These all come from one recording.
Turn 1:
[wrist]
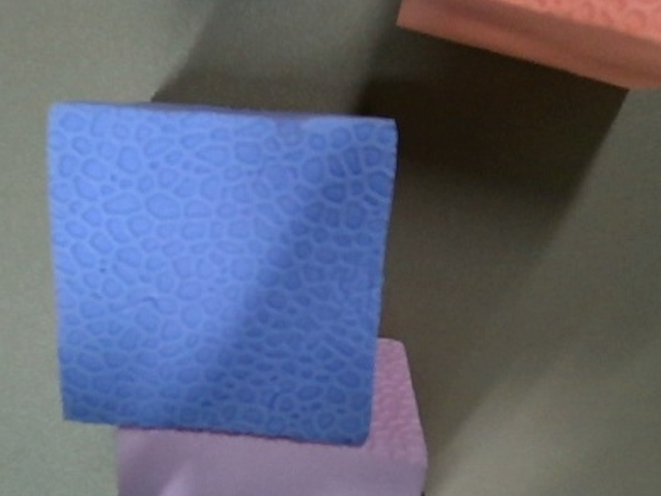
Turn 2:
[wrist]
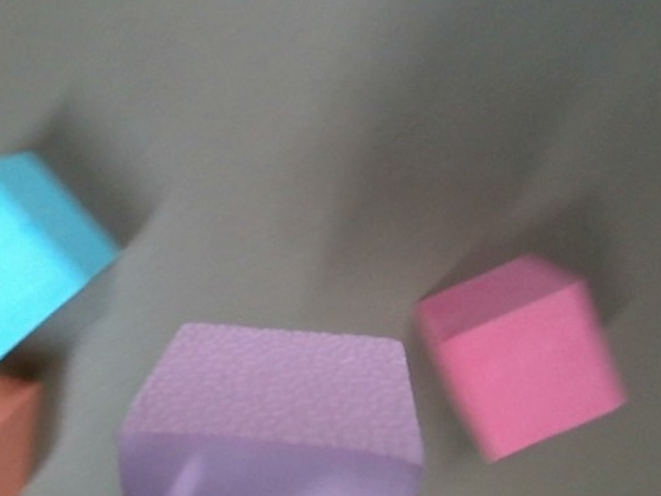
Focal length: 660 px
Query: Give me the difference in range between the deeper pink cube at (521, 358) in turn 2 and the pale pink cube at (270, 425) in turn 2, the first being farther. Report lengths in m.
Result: Around 0.137 m.
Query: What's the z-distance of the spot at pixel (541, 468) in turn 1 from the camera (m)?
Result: Around 0.188 m.
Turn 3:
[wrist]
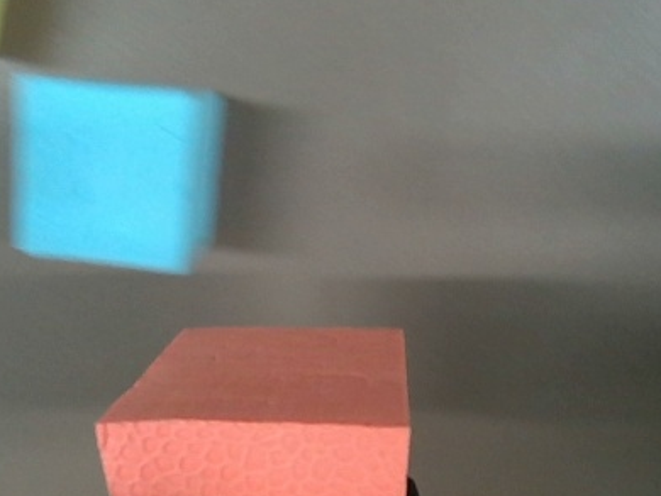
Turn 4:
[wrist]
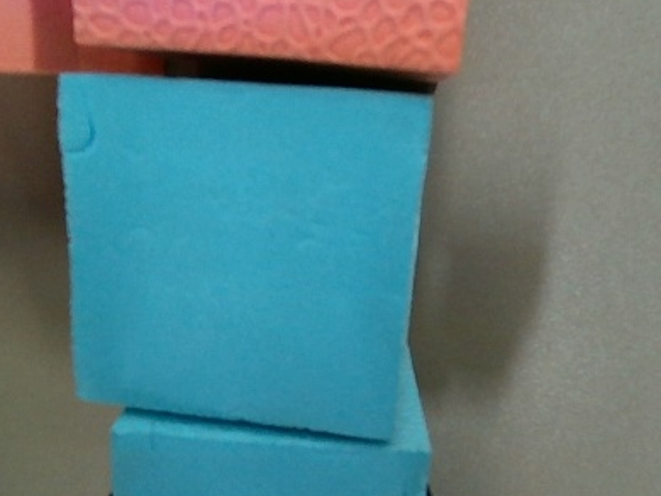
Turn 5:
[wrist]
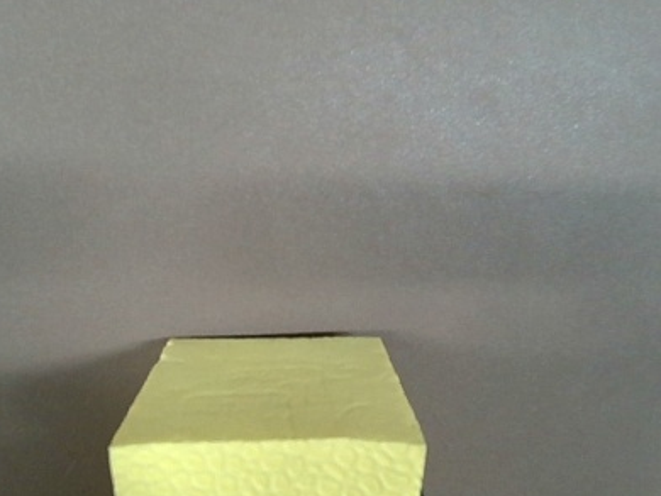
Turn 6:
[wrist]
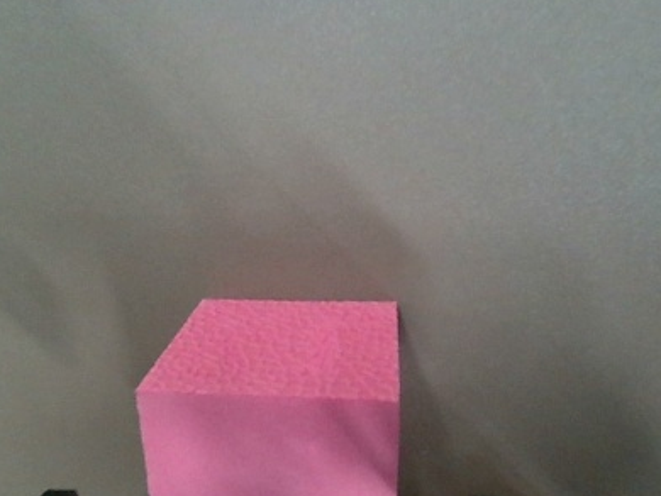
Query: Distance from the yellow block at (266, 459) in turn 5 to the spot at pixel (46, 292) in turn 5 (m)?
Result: Around 0.087 m.
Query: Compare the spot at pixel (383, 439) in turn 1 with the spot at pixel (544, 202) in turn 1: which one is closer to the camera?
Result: The spot at pixel (383, 439) in turn 1.
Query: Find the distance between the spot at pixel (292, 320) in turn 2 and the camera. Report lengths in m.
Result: Around 0.321 m.
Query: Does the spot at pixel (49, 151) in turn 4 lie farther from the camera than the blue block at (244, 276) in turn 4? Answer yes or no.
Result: Yes.
